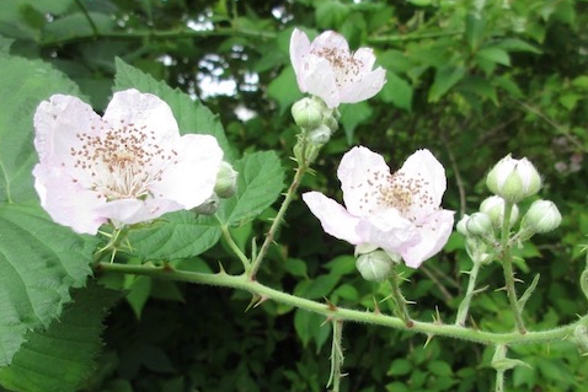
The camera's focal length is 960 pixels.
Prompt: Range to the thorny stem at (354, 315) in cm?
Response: roughly 14.9 cm

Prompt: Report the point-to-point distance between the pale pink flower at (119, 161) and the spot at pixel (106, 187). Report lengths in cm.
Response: roughly 0.4 cm

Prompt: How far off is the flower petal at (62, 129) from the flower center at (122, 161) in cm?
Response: roughly 1.0 cm

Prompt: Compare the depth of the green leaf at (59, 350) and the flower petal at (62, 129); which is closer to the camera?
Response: the flower petal

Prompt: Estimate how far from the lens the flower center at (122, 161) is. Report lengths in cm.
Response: roughly 14.5 cm

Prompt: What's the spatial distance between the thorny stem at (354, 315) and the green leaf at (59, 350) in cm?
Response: roughly 5.2 cm

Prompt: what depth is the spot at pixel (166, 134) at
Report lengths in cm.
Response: roughly 14.6 cm

